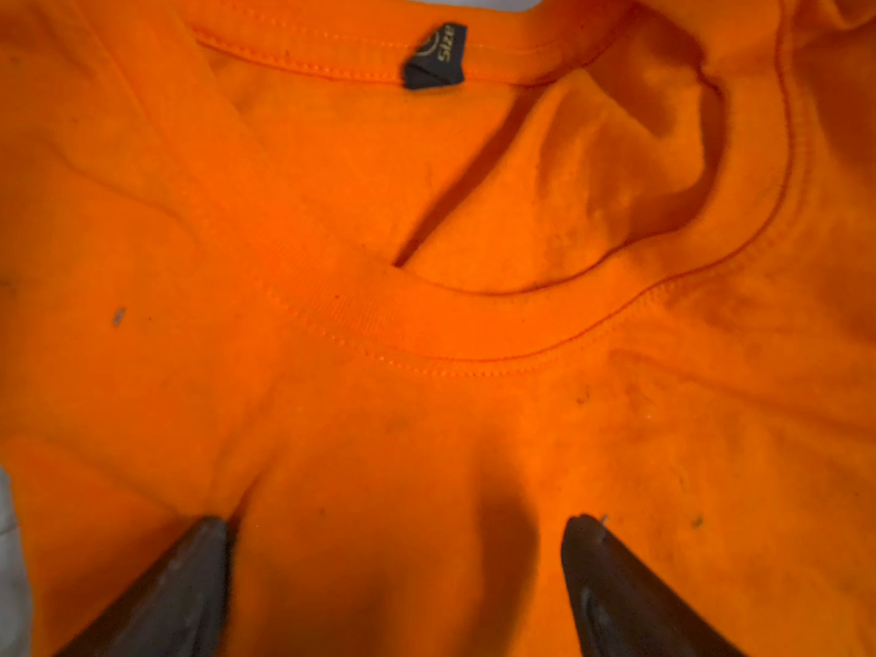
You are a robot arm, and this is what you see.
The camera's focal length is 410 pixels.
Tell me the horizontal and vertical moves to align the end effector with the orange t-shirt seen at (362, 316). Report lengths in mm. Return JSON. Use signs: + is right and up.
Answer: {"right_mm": -9, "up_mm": 41}
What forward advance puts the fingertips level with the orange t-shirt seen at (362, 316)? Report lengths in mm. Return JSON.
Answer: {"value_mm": 24}
